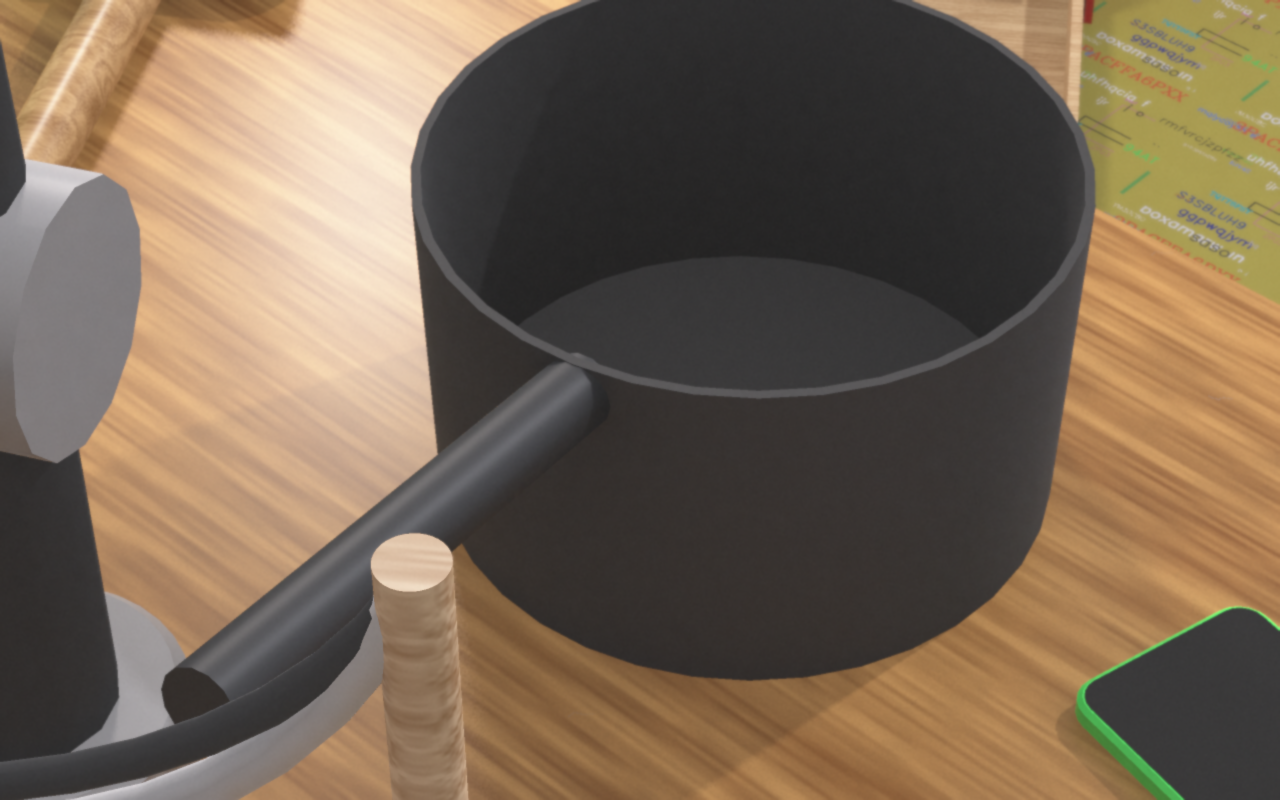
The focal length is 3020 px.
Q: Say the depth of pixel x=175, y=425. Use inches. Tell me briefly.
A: Somewhere near 38.2 inches.
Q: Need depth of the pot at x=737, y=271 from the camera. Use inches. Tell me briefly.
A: Roughly 40.1 inches.
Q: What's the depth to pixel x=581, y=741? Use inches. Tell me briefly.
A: That's 34.2 inches.
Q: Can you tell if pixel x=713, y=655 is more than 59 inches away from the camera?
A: no
